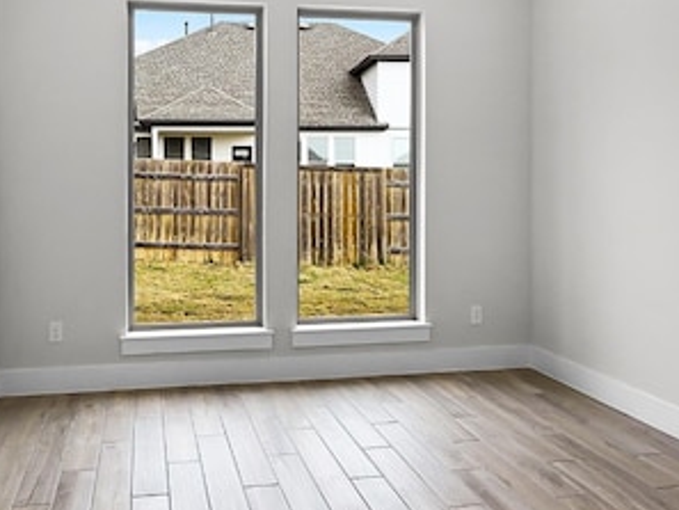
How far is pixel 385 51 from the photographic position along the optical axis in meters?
4.27

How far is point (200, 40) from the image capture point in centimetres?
393

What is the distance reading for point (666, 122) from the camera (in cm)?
340

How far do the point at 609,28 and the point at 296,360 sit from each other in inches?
96.8

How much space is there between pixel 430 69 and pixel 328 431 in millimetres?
2199

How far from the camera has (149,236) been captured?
13.1 ft

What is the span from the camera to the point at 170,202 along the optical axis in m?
4.02

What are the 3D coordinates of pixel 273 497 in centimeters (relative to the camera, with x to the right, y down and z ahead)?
(-25, 88, 262)

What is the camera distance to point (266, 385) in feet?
13.1

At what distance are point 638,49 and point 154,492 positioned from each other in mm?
3001

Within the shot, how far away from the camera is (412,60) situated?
4.29 m

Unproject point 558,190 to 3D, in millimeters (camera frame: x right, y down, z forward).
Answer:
(1250, -380, 4210)

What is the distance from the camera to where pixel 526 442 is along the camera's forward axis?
3.28 m

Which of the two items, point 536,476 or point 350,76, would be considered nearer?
point 536,476

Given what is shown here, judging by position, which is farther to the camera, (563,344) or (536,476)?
(563,344)

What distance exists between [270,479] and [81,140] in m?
2.07

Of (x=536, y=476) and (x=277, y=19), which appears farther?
(x=277, y=19)

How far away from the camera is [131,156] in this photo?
3.87 metres

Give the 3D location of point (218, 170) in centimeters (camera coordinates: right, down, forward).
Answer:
(-73, -51, 410)

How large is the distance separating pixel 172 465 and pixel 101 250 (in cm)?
139

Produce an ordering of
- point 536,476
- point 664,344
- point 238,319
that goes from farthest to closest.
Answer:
point 238,319 → point 664,344 → point 536,476

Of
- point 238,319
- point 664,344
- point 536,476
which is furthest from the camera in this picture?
point 238,319

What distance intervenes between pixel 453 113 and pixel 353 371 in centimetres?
166
